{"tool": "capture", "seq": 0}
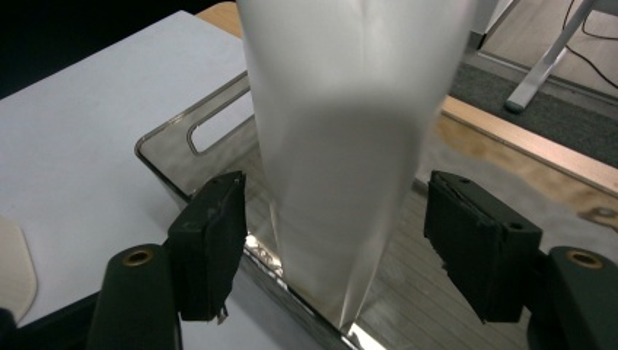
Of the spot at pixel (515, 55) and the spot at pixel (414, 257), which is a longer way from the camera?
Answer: spot at pixel (515, 55)
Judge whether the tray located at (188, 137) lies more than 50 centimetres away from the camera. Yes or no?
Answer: no
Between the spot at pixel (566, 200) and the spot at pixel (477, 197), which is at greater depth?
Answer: spot at pixel (566, 200)
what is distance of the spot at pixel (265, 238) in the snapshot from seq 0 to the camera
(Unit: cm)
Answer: 24.0
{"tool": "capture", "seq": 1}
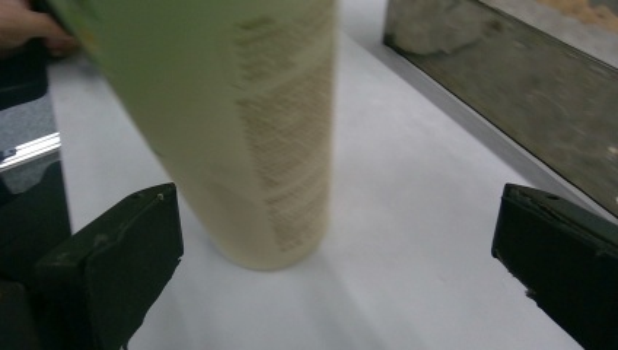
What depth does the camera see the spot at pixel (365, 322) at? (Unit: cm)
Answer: 17.0
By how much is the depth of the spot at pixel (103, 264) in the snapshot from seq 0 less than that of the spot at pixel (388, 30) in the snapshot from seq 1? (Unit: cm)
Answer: 7.4
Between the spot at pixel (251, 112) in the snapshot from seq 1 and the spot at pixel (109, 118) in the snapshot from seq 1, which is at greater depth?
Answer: spot at pixel (109, 118) in the snapshot from seq 1
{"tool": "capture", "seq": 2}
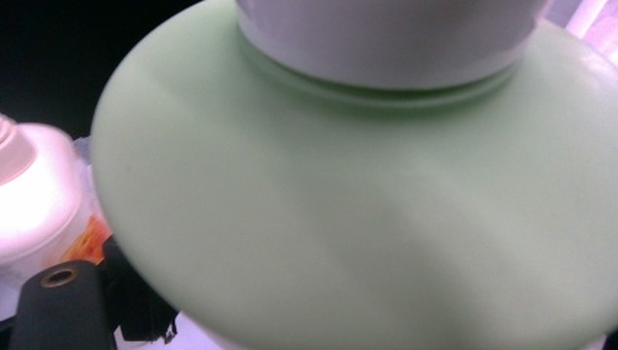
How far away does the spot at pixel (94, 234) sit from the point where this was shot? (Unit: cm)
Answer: 18.9
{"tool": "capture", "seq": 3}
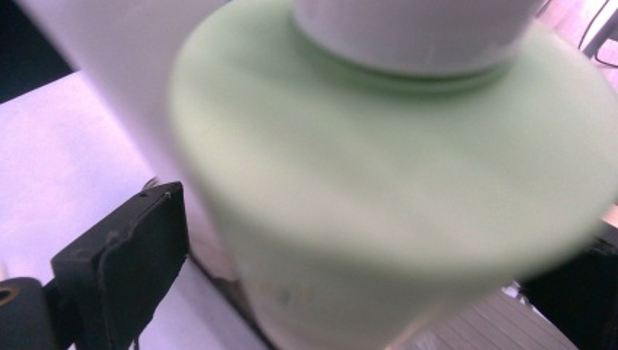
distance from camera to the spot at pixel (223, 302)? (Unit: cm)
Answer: 20.7
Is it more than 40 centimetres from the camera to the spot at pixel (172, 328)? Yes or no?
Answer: no
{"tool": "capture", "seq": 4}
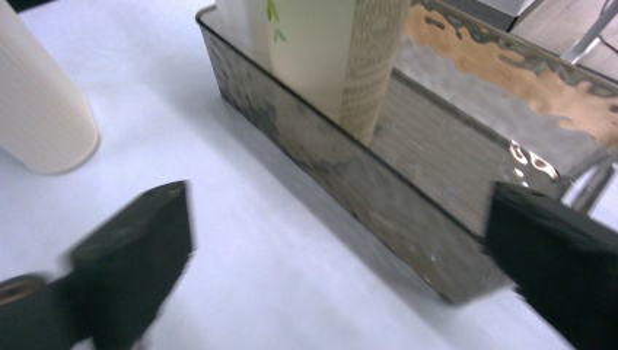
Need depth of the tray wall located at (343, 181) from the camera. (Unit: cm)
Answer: 20.4
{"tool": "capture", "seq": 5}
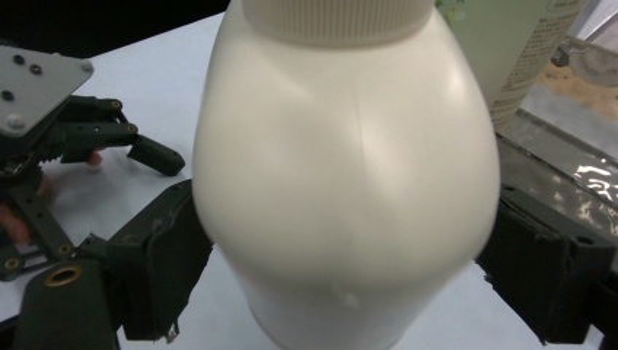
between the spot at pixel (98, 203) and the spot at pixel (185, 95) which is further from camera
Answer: spot at pixel (185, 95)
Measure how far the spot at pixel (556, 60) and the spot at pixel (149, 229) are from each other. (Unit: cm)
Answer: 34.1
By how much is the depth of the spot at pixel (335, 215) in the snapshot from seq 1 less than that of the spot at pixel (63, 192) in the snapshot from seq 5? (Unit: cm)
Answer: 5.3
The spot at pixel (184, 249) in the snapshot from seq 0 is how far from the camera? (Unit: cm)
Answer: 7.0
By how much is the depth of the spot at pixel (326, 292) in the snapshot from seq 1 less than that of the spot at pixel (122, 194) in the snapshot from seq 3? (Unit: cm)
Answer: 7.5
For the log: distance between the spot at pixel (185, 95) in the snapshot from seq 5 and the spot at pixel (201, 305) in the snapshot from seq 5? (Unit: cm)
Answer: 22.4
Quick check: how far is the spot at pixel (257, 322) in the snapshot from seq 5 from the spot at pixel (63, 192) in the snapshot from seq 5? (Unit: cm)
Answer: 20.0
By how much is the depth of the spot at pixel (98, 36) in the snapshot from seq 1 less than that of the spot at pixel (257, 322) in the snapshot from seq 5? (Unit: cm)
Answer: 12.2
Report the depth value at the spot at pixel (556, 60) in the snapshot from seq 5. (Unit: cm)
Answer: 27.2
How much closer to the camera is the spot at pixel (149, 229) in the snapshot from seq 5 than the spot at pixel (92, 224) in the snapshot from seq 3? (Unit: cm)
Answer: 17.2
